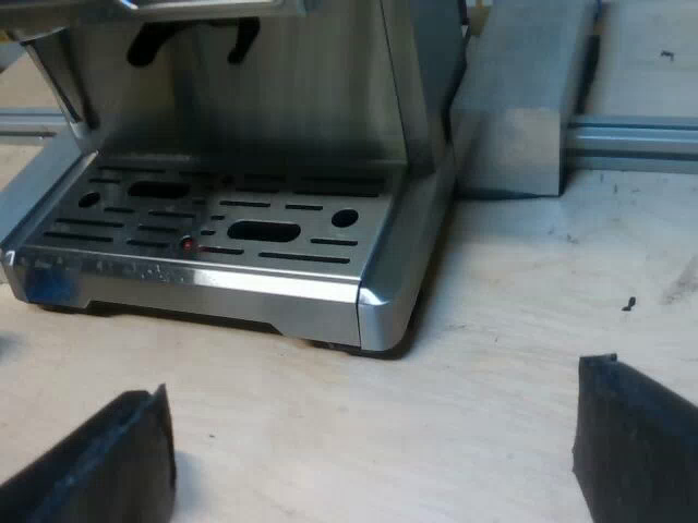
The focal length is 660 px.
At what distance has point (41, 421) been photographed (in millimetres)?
468

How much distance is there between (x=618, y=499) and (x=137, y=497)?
6.7cm

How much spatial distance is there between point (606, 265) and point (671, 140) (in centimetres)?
11.6

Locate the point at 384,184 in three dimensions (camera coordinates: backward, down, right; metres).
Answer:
(-0.474, -0.063, 0.018)

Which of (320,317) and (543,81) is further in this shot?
(543,81)

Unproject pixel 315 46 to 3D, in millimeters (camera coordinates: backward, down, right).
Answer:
(-440, -149, -28)

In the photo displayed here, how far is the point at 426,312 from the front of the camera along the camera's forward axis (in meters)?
0.460

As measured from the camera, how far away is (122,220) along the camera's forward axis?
1.676ft

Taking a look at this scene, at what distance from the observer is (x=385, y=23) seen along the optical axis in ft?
1.348

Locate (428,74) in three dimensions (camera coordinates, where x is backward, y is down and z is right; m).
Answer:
(-0.445, -0.132, 0.046)

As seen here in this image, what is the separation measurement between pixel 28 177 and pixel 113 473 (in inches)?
22.99

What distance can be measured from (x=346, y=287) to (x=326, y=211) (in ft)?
0.249

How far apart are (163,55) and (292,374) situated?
249 mm

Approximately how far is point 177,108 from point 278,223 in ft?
0.441

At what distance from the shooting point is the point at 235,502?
0.393m

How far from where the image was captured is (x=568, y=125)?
0.512 meters

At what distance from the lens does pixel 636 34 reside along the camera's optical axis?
2.079 feet

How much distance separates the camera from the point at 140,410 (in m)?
0.092

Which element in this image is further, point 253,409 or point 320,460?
point 253,409

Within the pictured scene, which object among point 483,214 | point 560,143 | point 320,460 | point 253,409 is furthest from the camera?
point 483,214

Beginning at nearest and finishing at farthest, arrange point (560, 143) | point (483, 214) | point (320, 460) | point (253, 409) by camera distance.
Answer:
point (320, 460), point (253, 409), point (560, 143), point (483, 214)

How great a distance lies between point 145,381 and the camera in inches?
18.56

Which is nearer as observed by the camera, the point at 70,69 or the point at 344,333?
the point at 344,333
